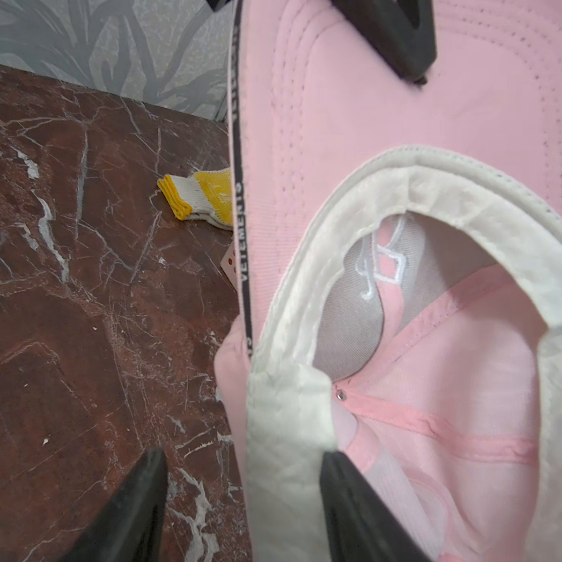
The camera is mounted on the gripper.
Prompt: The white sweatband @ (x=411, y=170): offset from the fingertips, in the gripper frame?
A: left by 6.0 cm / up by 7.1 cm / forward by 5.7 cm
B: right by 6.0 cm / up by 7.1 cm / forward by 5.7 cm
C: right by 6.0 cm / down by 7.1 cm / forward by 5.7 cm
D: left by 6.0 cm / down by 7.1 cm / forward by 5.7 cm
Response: B

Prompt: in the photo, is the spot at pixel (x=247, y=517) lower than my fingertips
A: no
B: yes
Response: B

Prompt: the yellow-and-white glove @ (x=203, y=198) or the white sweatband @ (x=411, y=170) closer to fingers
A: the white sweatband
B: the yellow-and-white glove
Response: A

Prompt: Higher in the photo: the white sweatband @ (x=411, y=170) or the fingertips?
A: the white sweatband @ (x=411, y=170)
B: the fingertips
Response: A

